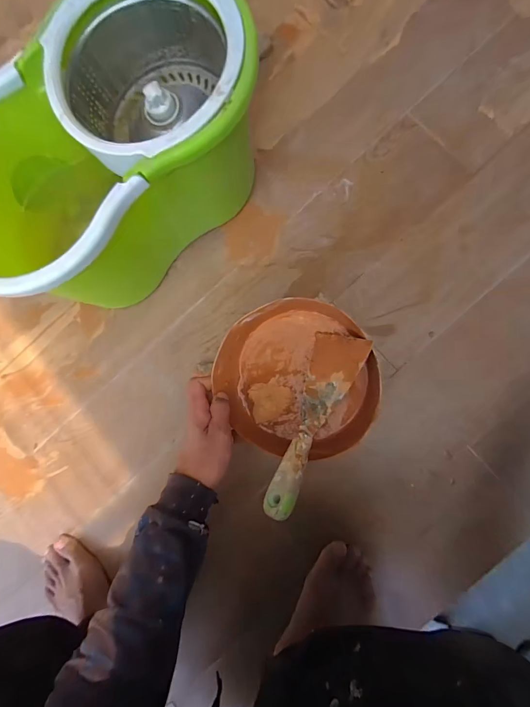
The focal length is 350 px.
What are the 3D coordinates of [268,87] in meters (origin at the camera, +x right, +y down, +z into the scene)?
(0.005, -0.454, 0.598)

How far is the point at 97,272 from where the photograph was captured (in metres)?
0.610

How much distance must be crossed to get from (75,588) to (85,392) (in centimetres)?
30.1

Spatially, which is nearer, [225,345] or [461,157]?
[225,345]

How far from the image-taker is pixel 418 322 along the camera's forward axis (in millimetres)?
550

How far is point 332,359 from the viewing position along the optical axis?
38.9cm

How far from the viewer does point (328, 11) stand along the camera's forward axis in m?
0.610

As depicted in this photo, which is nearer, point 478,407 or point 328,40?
point 478,407

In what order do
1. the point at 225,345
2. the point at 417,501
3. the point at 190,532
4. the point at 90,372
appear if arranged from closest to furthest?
the point at 190,532 → the point at 225,345 → the point at 417,501 → the point at 90,372

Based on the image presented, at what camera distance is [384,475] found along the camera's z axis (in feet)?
1.779

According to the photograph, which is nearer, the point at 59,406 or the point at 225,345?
the point at 225,345

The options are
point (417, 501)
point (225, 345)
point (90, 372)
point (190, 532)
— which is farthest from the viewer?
point (90, 372)

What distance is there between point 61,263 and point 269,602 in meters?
0.532

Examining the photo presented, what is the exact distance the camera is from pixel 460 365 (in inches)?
21.35

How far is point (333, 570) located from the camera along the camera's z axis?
1.700 feet

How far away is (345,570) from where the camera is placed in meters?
0.519

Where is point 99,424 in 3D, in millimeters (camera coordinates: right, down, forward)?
(-282, 121, 589)

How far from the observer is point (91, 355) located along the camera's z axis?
60.0 centimetres

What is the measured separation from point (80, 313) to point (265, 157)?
41.8cm

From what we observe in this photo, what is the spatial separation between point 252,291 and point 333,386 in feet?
0.867

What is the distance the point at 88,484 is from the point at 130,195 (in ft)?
1.534

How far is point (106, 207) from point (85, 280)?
0.949 feet

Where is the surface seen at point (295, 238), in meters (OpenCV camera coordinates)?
(0.050, -0.191, 0.583)
